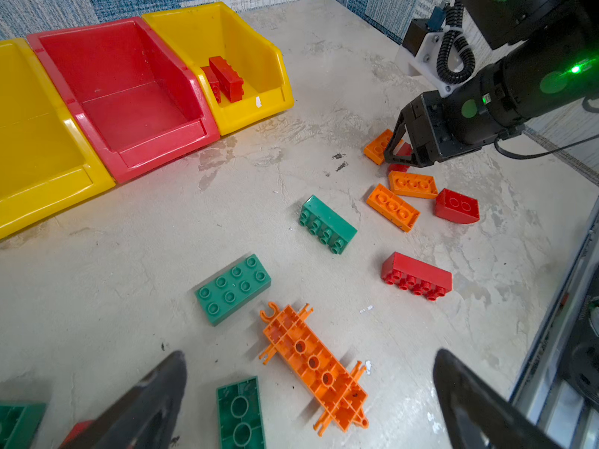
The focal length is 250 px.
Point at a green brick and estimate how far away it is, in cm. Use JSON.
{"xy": [224, 295], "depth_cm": 23.1}
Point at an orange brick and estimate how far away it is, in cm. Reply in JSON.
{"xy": [384, 200], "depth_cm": 33.1}
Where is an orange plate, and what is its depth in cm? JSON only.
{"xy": [336, 390], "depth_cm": 20.7}
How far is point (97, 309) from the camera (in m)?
0.227
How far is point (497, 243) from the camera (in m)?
0.337
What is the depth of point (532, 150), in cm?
45.2
